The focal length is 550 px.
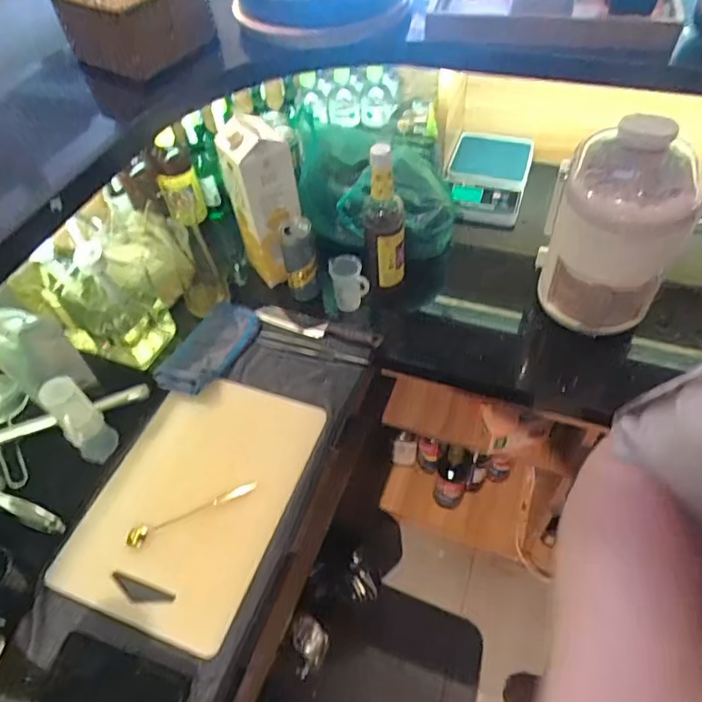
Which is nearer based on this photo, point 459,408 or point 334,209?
point 334,209

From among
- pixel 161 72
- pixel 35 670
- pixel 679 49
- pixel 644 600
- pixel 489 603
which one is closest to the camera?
pixel 644 600

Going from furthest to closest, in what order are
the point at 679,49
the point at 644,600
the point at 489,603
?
1. the point at 489,603
2. the point at 679,49
3. the point at 644,600

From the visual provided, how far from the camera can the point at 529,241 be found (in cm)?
109.8

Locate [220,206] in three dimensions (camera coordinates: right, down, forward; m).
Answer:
(-0.265, -0.292, 1.108)

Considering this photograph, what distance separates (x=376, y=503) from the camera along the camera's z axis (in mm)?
1377

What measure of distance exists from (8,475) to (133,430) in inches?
6.88

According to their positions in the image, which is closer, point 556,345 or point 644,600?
point 644,600

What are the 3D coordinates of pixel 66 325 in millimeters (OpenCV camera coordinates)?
(-465, -41, 895)

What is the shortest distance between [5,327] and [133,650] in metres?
0.430

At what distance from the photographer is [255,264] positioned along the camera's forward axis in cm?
98.3

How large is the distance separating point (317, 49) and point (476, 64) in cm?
26.2

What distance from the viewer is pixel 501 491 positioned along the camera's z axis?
56.66 inches

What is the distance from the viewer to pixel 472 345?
3.415 feet

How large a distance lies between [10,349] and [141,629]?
399mm

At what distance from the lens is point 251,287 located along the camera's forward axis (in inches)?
51.72

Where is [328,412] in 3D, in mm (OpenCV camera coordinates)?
(-33, 91, 814)

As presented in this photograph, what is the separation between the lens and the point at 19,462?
0.791 m

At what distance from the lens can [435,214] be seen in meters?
0.919

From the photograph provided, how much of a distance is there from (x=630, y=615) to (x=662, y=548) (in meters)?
0.041

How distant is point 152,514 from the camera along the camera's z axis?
732mm

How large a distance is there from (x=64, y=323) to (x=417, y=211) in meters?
0.609

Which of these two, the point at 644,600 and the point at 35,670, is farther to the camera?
the point at 35,670
